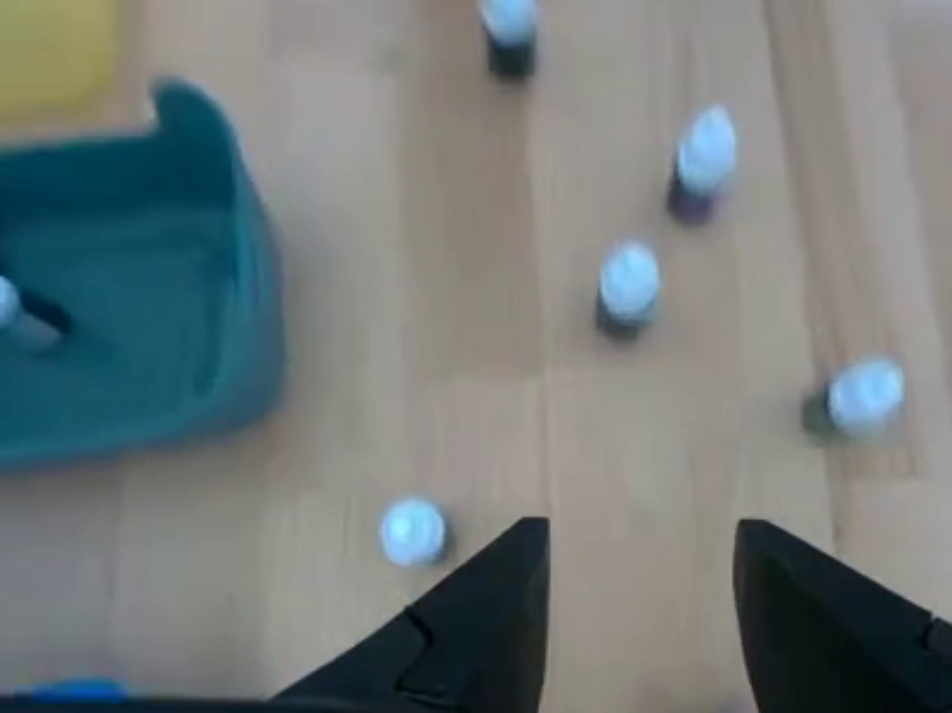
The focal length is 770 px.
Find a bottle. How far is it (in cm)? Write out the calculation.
Pixel: (707, 147)
Edge pixels: (677, 157), (731, 175)
Size in the image = √((731 − 677)² + (175 − 157)²) = 57 px
Real size ≈ 1.8 cm
Distance = focal length × real size / size in the image = 770 × 1.8 / 57 = 24.3 cm
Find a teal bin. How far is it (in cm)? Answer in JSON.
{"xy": [119, 220], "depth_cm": 26.4}
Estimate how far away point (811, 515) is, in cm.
25.5
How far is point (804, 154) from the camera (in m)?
0.282
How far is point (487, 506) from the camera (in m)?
0.252
